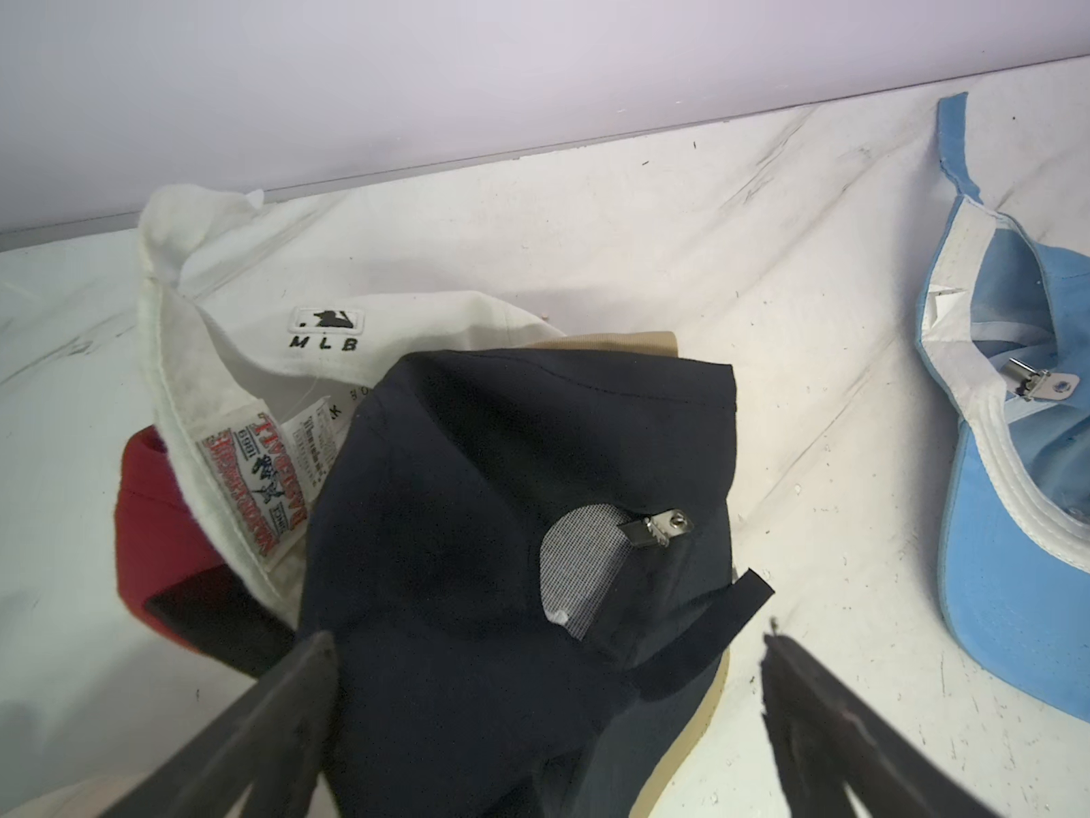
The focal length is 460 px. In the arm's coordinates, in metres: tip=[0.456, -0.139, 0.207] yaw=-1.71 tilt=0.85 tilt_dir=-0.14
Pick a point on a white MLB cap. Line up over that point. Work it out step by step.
White MLB cap: at (335, 334)
Spot straight below the gripper: (554, 622)
Offset right in the image ≈ -0.096 m
Offset up in the image ≈ 0.114 m
Image right, in the arm's axes = (cos(yaw), sin(yaw)) = (cos(-1.71), sin(-1.71)) = (-0.139, -0.990)
Image up, in the arm's axes = (-sin(yaw), cos(yaw)) = (0.990, -0.139)
Move = offset right · image right + offset up · image up = -0.096 · (-0.139, -0.990) + 0.114 · (0.990, -0.139) = (0.126, 0.079) m
New position = tip + move = (0.456, -0.139) + (0.126, 0.079) = (0.582, -0.060) m
Distance to move = √(0.126² + 0.079²) = 0.149 m
Lined up already (within 0.02 m)? 0.149 ≥ 0.02, so no
